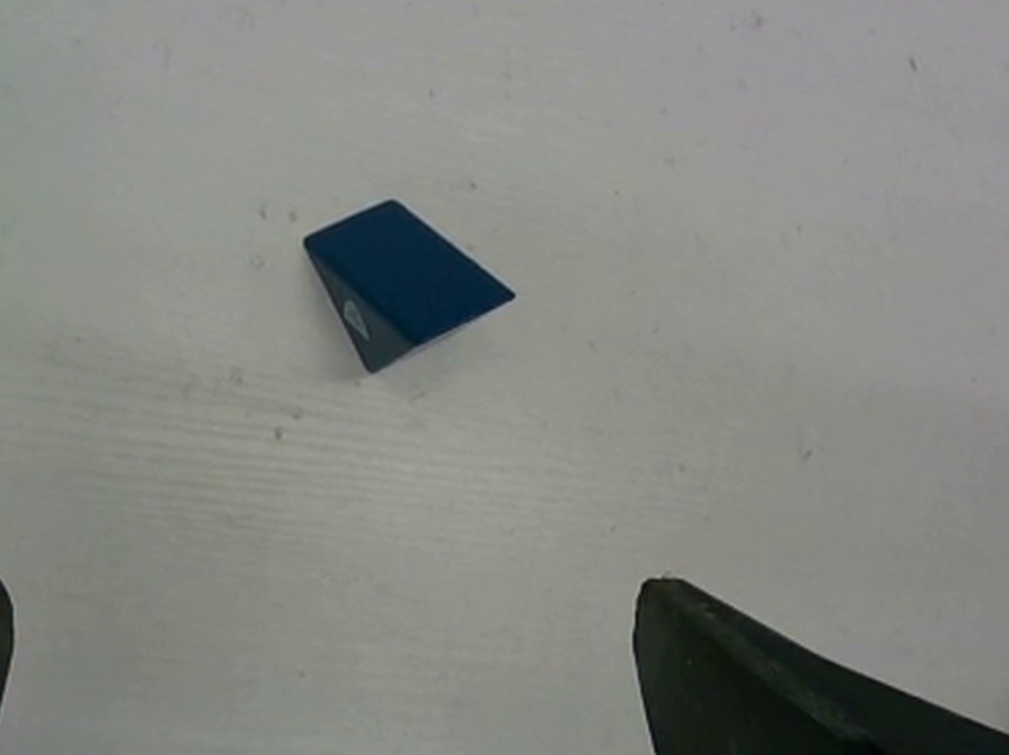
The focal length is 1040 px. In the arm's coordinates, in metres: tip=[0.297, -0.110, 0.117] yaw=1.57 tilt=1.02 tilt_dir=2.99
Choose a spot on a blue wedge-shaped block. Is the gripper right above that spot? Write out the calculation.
Blue wedge-shaped block: at (401, 286)
Where the gripper would land: (214, 648)
Error right in the image ≈ 0.041 m
Error up in the image ≈ 0.088 m
Image right, in the arm's axes = (cos(yaw), sin(yaw)) = (cos(1.57), sin(1.57)) = (0.001, 1.000)
Image up, in the arm's axes = (-sin(yaw), cos(yaw)) = (-1.000, 0.001)
Move = error right × image right + error up × image up = 0.041 × (0.001, 1.000) + 0.088 × (-1.000, 0.001) = (-0.088, 0.041) m
Target = tip + move = (0.297, -0.110) + (-0.088, 0.041) = (0.209, -0.069) m
Distance to move = √((-0.088)² + 0.041²) = 0.097 m
Lined up (within 0.02 m)? 0.097 ≥ 0.02, so no
